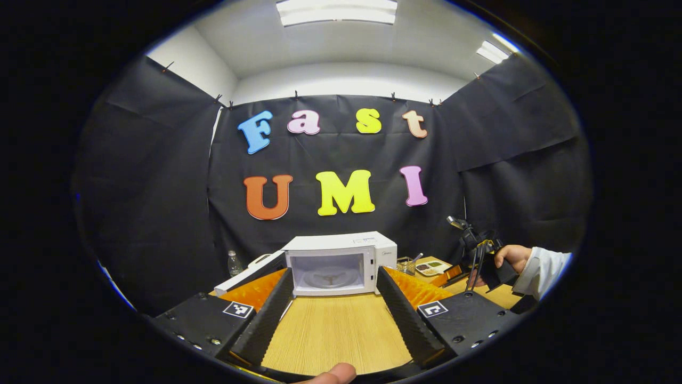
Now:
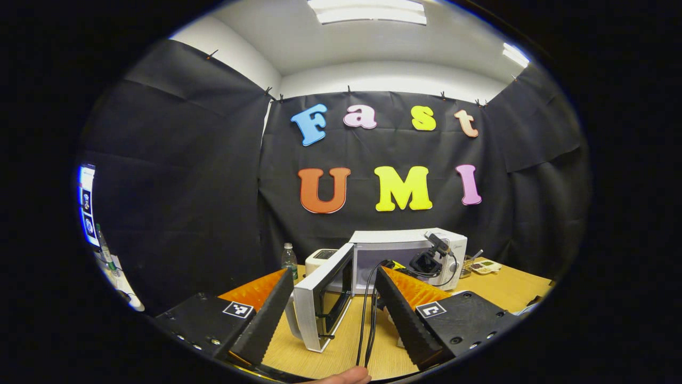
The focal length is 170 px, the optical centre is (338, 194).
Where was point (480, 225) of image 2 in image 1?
[428, 226]
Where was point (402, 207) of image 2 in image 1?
[343, 210]
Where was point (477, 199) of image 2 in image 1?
[423, 200]
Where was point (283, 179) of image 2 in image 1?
[230, 188]
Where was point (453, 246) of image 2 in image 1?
[380, 253]
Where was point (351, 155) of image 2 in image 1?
[293, 161]
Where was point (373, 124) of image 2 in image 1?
[316, 129]
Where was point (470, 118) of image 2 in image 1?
[419, 119]
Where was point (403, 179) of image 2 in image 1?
[344, 183]
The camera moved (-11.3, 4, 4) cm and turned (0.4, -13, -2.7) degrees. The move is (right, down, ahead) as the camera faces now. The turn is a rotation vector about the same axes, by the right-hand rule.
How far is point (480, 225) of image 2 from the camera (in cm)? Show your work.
In image 1: (428, 226)
Lens distortion: too large to triangulate
Depth ~ 76.1 cm
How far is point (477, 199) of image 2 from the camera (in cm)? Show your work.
In image 1: (423, 200)
Lens distortion: too large to triangulate
Depth ~ 79.3 cm
